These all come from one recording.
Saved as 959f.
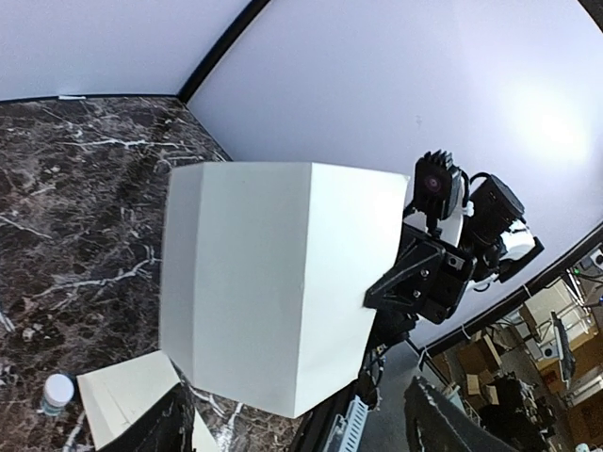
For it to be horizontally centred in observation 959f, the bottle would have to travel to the right.
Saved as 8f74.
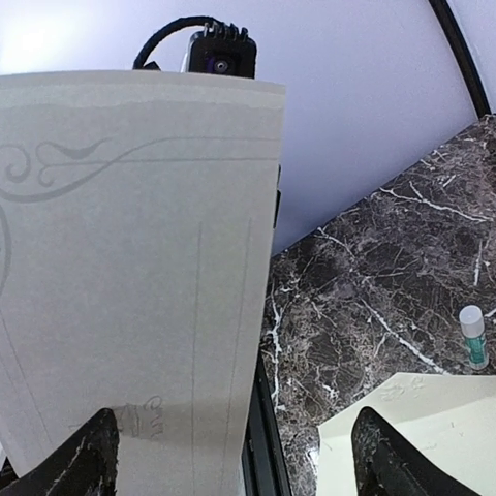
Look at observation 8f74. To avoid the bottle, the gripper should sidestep left.
